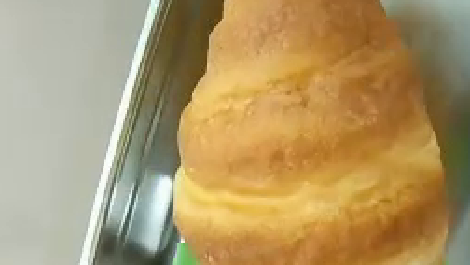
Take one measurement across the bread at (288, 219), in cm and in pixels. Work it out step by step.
Physical size ≈ 4.8 cm
Endpoints: (175, 212), (446, 229)
Apparent size = √((446 - 175)² + (229 - 212)²) = 272 px
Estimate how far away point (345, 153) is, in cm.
10.8
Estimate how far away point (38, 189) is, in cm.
25.3
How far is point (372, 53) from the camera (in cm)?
11.3
